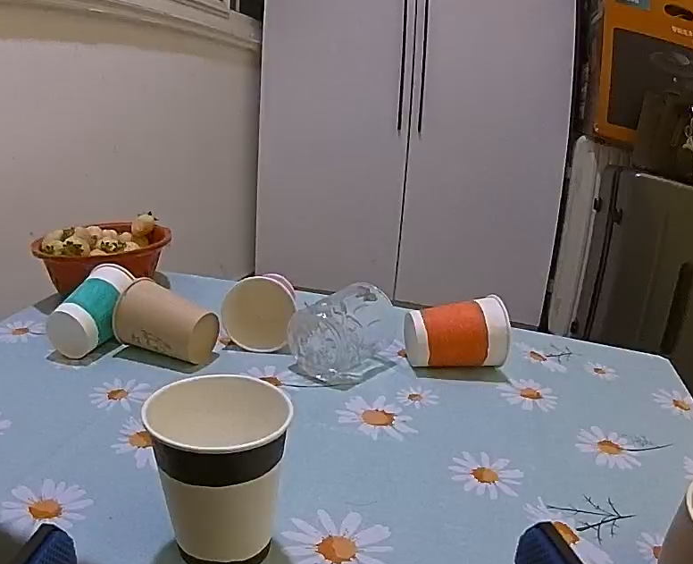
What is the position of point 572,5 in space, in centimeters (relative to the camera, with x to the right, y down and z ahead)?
(72.0, -89.5, 147.5)

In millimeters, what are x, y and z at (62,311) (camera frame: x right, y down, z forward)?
(-267, 20, 471)

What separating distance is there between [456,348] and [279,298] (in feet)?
0.578

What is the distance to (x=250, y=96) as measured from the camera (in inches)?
70.45

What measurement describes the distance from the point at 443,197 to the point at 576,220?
430 millimetres

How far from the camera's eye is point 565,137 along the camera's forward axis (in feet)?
5.233

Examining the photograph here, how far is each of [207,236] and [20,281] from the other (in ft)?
2.580

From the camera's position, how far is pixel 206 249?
5.475 feet

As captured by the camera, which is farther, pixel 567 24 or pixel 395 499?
pixel 567 24

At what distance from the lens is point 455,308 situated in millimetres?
525

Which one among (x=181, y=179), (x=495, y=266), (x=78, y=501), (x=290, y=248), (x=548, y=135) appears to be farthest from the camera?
(x=290, y=248)

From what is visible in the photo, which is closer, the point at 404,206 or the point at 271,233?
the point at 404,206

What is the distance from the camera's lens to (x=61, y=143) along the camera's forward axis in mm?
970

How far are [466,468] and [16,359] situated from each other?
17.19 inches

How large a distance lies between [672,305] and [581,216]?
445 millimetres

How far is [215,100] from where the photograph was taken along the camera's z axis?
1.572 metres

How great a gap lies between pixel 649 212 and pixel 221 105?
1230 mm

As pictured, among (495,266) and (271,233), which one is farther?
(271,233)

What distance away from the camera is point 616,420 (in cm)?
46.1

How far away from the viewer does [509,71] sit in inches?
62.43

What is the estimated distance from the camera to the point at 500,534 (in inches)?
12.05

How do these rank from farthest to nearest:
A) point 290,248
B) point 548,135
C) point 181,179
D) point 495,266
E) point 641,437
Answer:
point 290,248, point 495,266, point 548,135, point 181,179, point 641,437

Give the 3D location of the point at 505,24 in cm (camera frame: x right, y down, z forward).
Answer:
(50.7, -82.2, 154.6)
